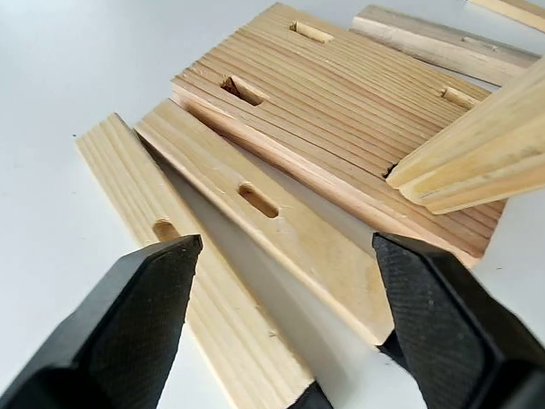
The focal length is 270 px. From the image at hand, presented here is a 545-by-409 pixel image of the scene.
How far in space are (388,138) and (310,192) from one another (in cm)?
6.2

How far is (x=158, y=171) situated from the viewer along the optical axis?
0.180 meters

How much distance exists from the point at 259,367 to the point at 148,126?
0.170 m

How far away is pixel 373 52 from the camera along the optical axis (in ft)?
0.746

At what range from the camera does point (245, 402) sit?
0.379 feet

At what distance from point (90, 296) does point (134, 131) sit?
0.169 metres

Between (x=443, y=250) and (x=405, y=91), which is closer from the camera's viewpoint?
(x=443, y=250)

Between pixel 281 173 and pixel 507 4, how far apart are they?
316mm

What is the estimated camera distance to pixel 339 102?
7.93 inches

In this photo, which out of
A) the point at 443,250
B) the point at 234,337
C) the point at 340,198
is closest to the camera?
the point at 443,250

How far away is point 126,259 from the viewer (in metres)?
0.070

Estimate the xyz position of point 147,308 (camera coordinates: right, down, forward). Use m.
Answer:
(-0.030, 0.025, 0.065)

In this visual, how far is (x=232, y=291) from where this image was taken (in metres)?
0.140

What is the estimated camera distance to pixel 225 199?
16.8 centimetres

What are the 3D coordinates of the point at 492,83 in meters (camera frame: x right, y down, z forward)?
(0.189, -0.104, 0.237)

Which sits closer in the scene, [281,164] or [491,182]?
[491,182]

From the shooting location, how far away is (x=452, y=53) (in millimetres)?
240

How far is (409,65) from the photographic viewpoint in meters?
0.221

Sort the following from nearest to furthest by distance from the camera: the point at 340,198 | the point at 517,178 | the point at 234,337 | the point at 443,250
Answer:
the point at 443,250 → the point at 517,178 → the point at 234,337 → the point at 340,198

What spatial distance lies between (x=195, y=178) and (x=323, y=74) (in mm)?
128

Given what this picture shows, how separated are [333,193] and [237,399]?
0.125m

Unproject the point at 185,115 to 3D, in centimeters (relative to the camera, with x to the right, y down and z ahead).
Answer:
(-6.2, -6.3, 20.1)

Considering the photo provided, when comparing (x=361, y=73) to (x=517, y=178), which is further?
(x=361, y=73)
